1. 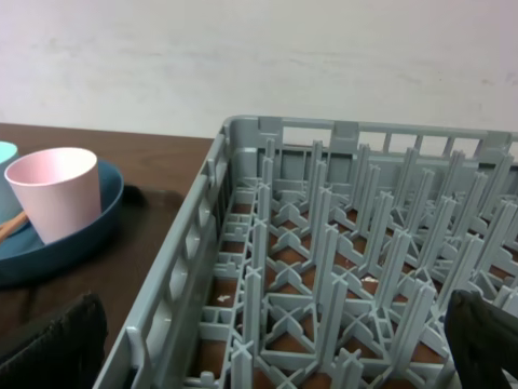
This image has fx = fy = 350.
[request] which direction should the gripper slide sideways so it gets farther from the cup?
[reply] Right.
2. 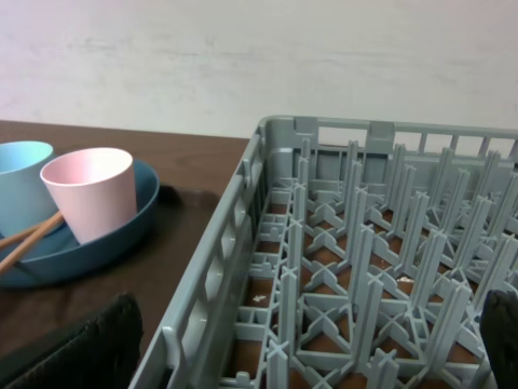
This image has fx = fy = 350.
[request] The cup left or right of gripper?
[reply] Left.
